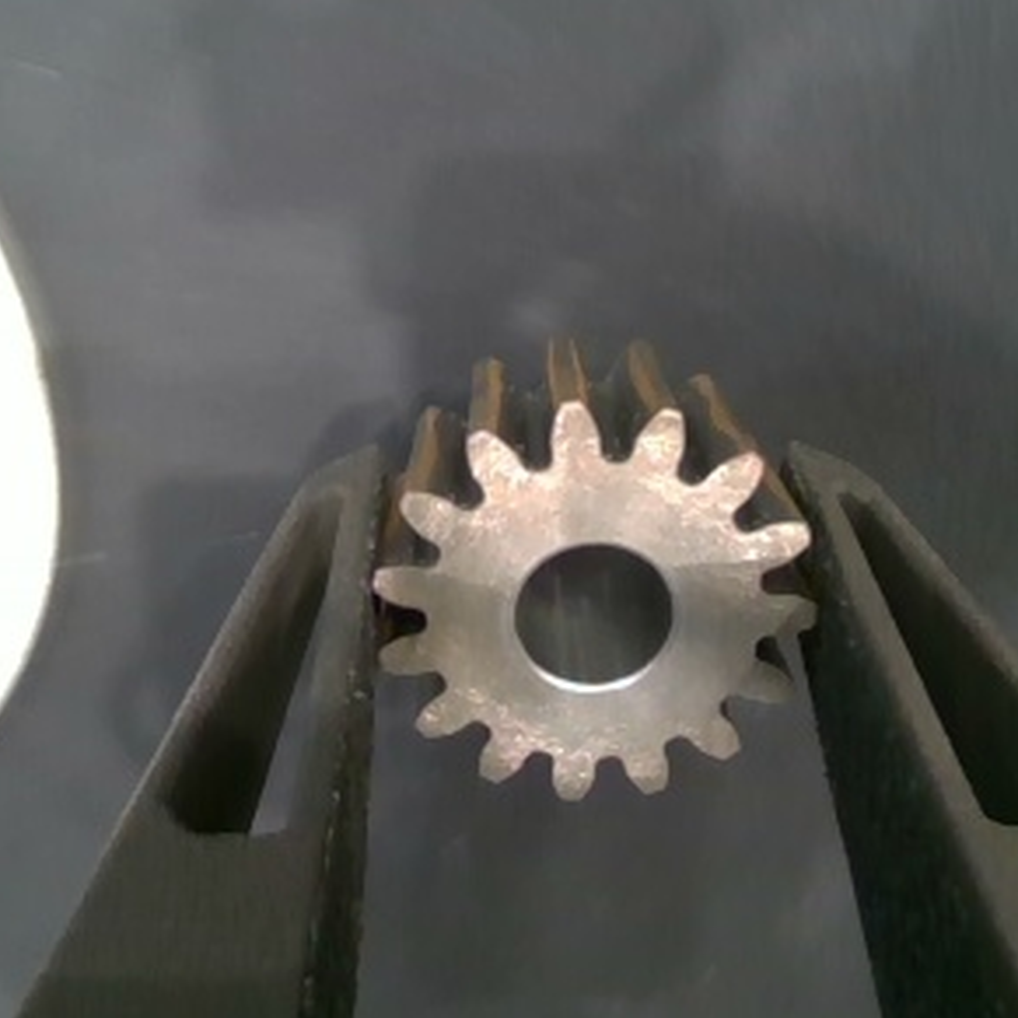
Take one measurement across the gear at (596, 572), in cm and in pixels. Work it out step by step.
Physical size ≈ 3.7 cm
Opposite edges: (398, 514), (788, 629)
Size in the image = sqrt((788 - 398)^2 + (629 - 514)^2) = 407 px
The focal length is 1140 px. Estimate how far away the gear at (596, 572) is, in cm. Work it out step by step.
Distance from the camera = focal length * physical size / size in the image = 1140 * 3.7 / 407 = 10.4 cm
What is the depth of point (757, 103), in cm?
13.1
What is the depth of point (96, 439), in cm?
14.8
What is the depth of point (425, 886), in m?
0.173
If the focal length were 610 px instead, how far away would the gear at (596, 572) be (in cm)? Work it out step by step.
Distance from the camera = focal length * physical size / size in the image = 610 * 3.7 / 407 = 5.5 cm
